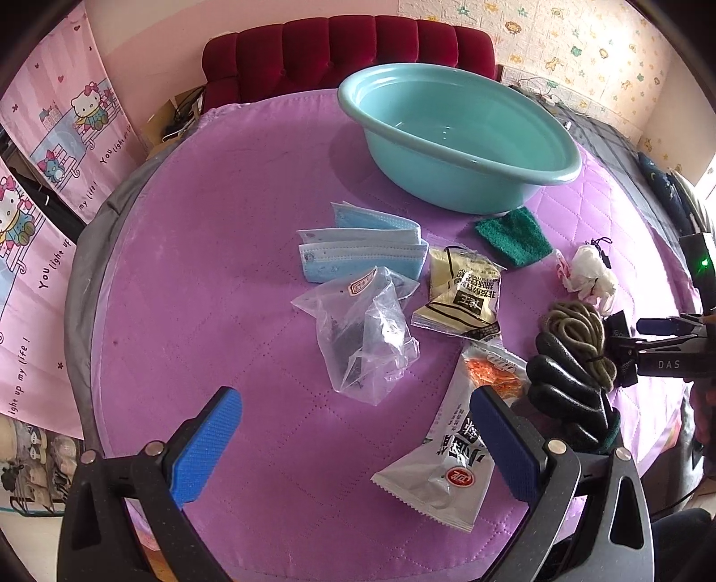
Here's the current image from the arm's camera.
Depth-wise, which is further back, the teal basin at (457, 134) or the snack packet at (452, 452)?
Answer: teal basin
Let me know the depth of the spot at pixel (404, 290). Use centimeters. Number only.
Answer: 19.9
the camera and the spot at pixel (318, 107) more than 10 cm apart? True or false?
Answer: true
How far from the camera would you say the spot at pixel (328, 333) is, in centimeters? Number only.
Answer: 16.7
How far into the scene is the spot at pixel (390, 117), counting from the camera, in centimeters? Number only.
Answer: 29.4
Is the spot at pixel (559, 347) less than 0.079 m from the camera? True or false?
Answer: false
